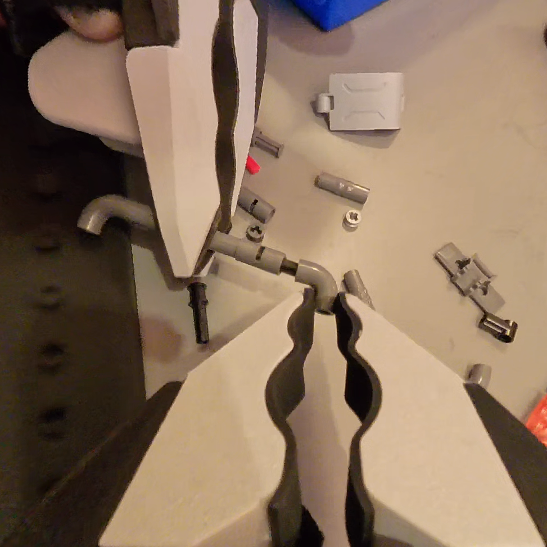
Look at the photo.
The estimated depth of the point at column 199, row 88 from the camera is 14.3 cm.
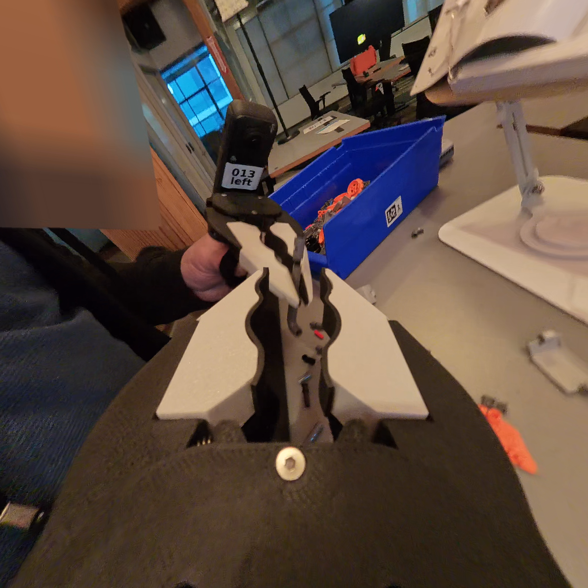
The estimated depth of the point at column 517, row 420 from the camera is 18.3 cm.
